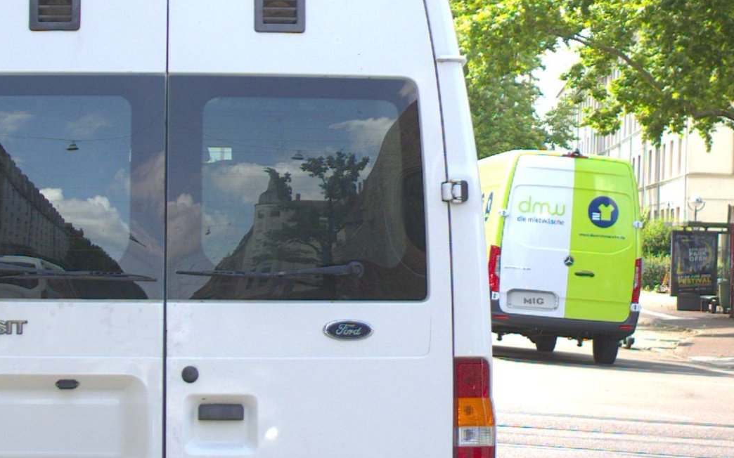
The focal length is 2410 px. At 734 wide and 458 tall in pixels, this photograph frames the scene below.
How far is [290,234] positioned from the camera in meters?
9.21

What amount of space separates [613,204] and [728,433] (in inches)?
468

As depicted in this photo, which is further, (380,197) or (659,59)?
(659,59)

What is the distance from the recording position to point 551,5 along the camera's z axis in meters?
58.3

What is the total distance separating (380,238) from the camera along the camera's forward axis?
9.33 m

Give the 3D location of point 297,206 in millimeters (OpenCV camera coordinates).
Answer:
(-267, -88, 9292)

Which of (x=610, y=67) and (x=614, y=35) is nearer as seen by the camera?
(x=614, y=35)

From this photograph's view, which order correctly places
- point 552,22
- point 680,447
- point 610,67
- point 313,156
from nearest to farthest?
point 313,156, point 680,447, point 552,22, point 610,67

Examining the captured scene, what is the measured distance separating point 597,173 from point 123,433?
23122mm

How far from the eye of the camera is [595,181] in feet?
97.1

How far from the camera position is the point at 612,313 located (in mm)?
29533

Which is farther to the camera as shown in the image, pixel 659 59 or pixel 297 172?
pixel 659 59

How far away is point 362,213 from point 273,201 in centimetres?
36

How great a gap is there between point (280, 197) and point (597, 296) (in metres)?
20.4

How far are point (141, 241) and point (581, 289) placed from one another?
20.6 meters

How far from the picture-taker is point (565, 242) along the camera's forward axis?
96.8 feet

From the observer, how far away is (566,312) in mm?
29474

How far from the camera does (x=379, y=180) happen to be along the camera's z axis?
364 inches

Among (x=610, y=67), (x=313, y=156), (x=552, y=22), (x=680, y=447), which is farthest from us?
(x=610, y=67)

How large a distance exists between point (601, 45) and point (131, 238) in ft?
191

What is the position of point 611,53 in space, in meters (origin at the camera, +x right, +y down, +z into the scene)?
(6.55, -4.69, 64.81)

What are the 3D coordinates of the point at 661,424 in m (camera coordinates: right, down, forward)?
(2.28, 1.51, 18.71)

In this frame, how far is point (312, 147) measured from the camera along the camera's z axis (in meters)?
9.28
